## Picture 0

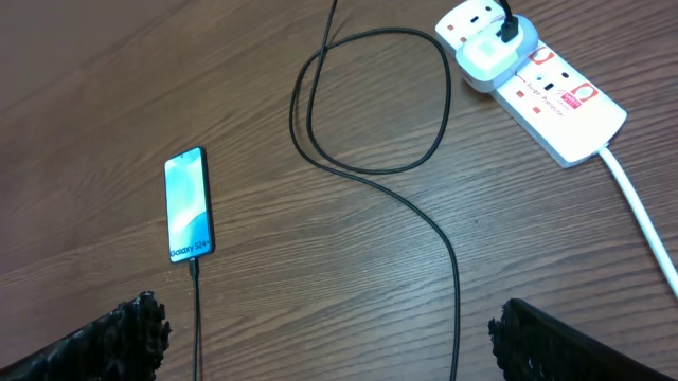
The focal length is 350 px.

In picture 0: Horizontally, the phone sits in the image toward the left.
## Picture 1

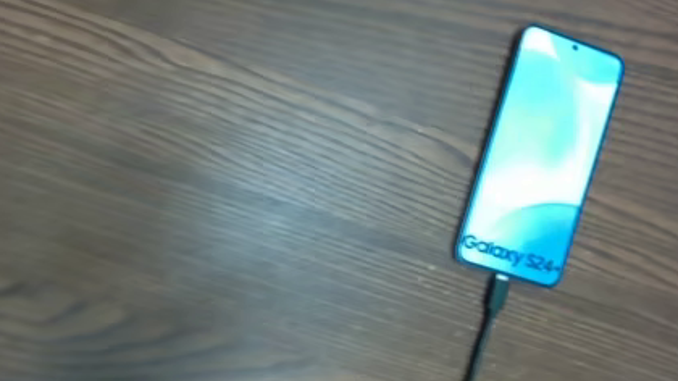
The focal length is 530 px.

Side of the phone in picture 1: right.
